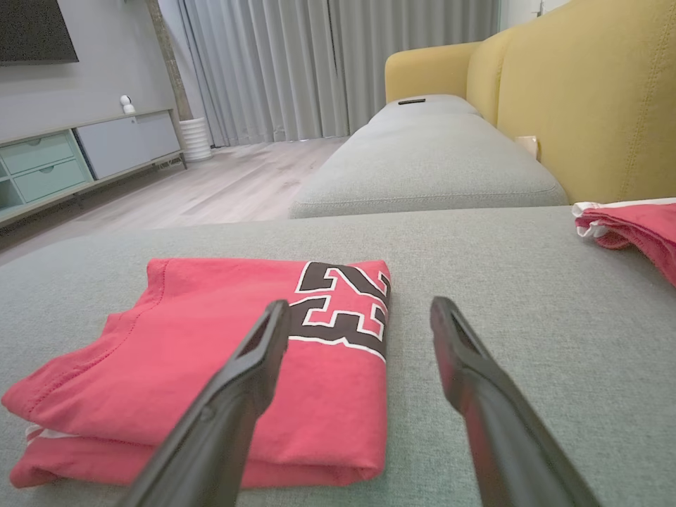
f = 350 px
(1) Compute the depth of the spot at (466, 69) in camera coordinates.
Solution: 2.52 m
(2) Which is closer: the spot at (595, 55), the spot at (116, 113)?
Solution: the spot at (595, 55)
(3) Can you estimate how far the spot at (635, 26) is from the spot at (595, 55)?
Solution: 0.11 m
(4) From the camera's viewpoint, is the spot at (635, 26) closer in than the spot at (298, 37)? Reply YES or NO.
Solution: YES
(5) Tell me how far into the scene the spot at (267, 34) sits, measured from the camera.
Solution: 3.58 m
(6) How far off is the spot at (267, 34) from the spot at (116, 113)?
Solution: 1.64 m
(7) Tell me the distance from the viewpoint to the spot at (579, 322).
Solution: 0.22 m
